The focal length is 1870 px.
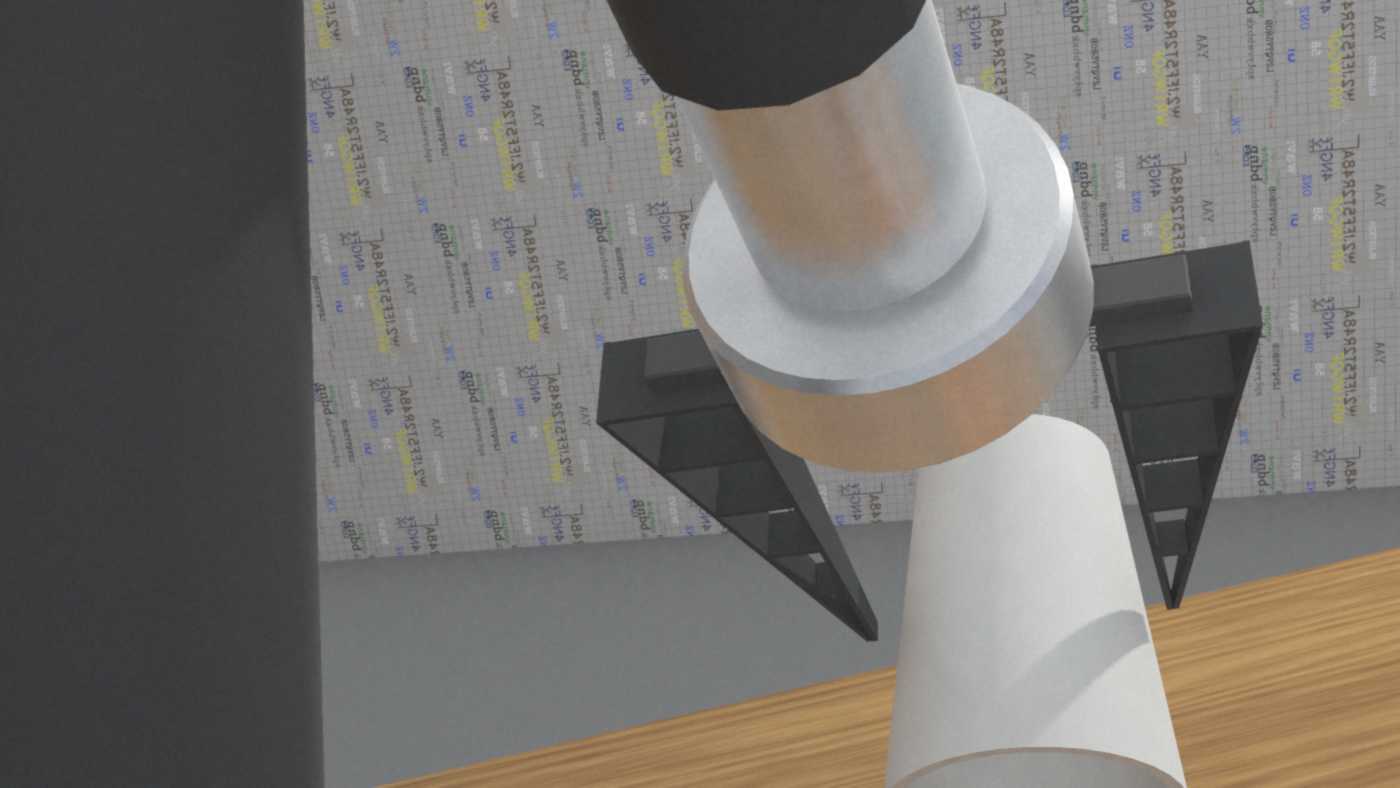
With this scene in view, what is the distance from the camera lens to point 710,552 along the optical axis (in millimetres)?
3200

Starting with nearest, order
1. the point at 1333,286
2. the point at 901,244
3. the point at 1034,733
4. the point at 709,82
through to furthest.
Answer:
1. the point at 709,82
2. the point at 901,244
3. the point at 1034,733
4. the point at 1333,286

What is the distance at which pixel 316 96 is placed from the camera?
306.1 centimetres

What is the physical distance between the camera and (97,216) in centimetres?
20.8

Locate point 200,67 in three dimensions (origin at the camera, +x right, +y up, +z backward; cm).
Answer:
(-5.7, 3.7, -21.2)

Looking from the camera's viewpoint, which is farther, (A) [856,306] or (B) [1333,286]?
(B) [1333,286]

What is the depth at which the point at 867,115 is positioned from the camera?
301mm

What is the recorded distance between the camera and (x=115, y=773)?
21.8cm

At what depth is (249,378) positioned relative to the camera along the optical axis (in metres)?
0.222

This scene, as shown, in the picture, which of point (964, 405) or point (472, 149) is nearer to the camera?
point (964, 405)

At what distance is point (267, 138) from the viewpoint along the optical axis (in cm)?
22.2

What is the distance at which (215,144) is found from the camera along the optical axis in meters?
0.214

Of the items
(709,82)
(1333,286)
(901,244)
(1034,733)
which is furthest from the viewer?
(1333,286)

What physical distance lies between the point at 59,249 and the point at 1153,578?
111.24 inches

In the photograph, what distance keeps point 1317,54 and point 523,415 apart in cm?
141.6

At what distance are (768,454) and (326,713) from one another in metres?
2.544

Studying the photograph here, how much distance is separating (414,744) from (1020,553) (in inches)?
92.73

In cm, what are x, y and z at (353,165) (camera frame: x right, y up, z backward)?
(-57.4, 37.8, -309.6)

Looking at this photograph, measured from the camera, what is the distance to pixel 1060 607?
1.475 ft

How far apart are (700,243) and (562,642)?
2.636 meters

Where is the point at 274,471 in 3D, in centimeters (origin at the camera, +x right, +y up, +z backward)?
(-5.2, -0.9, -22.8)

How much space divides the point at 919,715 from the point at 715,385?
10.9 centimetres

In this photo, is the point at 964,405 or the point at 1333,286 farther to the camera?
the point at 1333,286
